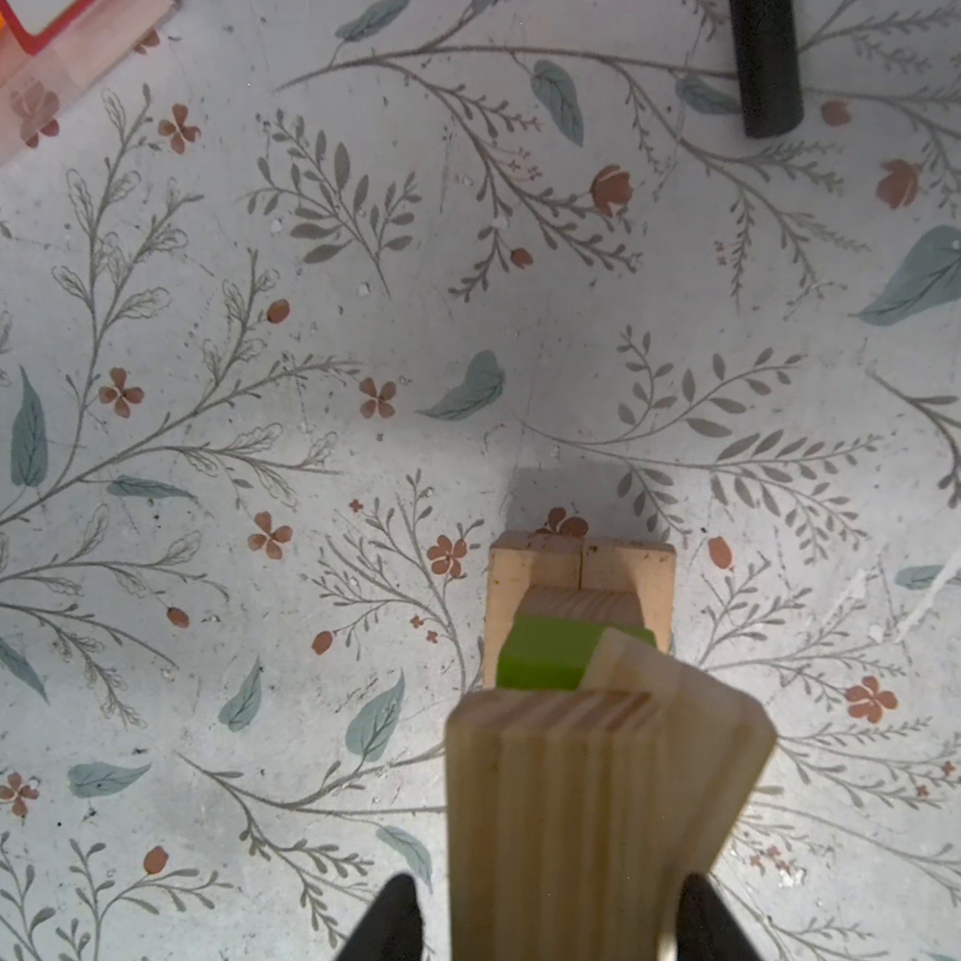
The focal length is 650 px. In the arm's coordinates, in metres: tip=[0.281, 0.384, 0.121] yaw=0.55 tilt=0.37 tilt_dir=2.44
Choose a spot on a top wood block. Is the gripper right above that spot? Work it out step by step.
Top wood block: at (554, 797)
Where the gripper would land: (542, 911)
Gap right in the image ≈ 0.003 m
Gap up in the image ≈ 0.023 m
Image right, in the arm's axes = (cos(yaw), sin(yaw)) = (cos(0.55), sin(0.55)) = (0.853, 0.523)
Image up, in the arm's axes = (-sin(yaw), cos(yaw)) = (-0.523, 0.853)
Move = gap right × image right + gap up × image up = 0.003 × (0.853, 0.523) + 0.023 × (-0.523, 0.853) = (-0.009, 0.021) m
Goal = tip + move = (0.281, 0.384) + (-0.009, 0.021) = (0.272, 0.405) m
Distance to move = √((-0.009)² + 0.021²) = 0.023 m
Lined up (within 0.02 m)? 0.023 ≥ 0.02, so no
